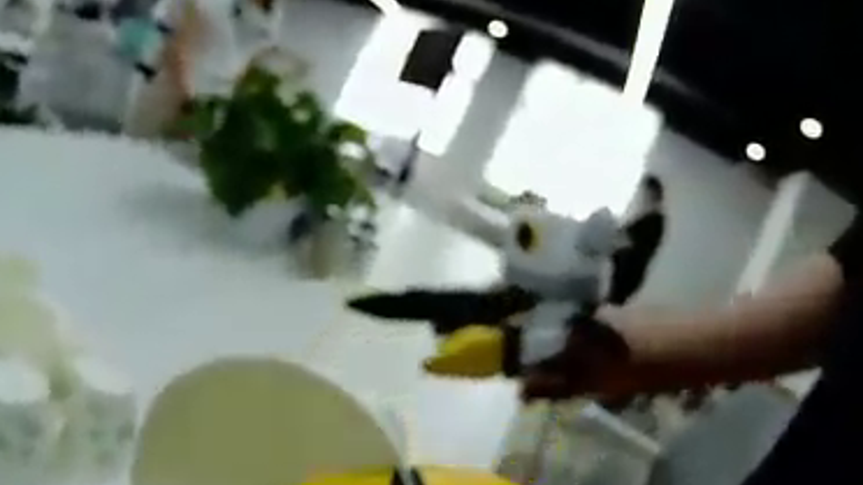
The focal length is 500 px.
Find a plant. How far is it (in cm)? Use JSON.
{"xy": [267, 142], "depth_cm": 76.8}
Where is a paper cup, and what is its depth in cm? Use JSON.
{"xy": [242, 428], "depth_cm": 10.2}
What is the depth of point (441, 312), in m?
0.39
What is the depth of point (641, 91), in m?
4.49
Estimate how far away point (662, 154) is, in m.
4.41
